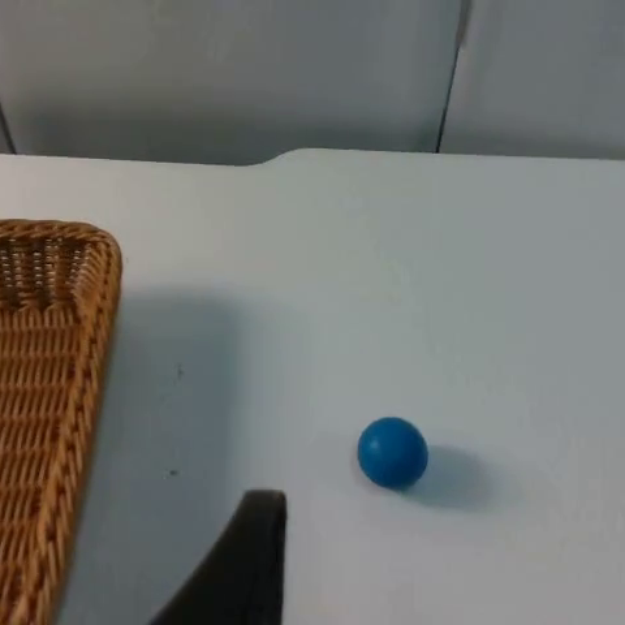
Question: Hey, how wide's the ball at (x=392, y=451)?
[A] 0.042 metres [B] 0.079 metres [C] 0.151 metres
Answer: A

